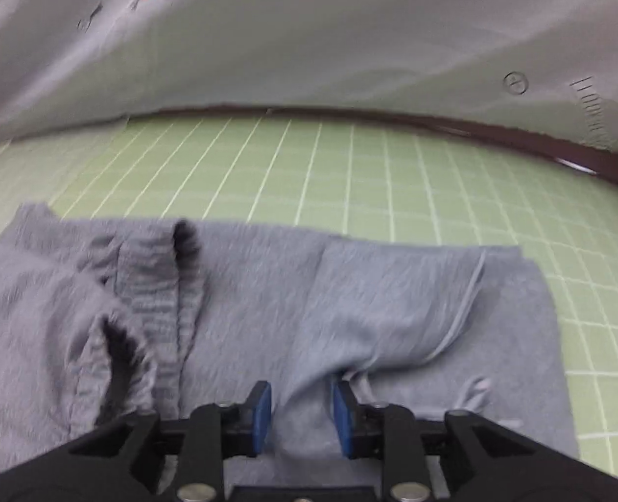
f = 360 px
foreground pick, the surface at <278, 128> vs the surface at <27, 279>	the surface at <27, 279>
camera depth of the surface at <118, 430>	0.075 m
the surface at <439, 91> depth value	0.377 m
